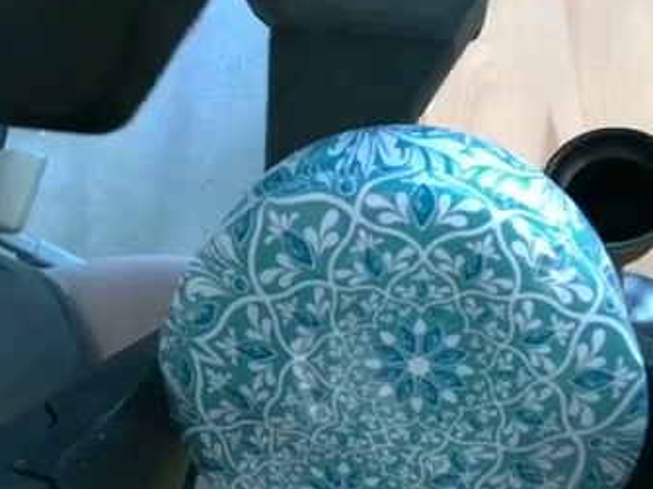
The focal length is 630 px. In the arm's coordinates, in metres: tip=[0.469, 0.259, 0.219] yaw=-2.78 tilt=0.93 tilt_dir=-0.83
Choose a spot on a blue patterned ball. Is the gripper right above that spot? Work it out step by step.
Blue patterned ball: pixel (400, 361)
Spot straight below the gripper: (398, 338)
Gap right in the image ≈ 0.010 m
Gap up in the image ≈ -0.012 m
Image right, in the arm's axes = (cos(yaw), sin(yaw)) = (cos(-2.78), sin(-2.78)) = (-0.935, -0.354)
Image up, in the arm's axes = (-sin(yaw), cos(yaw)) = (0.354, -0.935)
Move = gap right × image right + gap up × image up = 0.010 × (-0.935, -0.354) + (-0.012) × (0.354, -0.935) = (-0.014, 0.008) m
Target = tip + move = (0.469, 0.259) + (-0.014, 0.008) = (0.455, 0.267) m
Length of the move = √((-0.014)² + 0.008²) = 0.016 m
Lined up (within 0.02 m)? 0.016 < 0.02, so yes
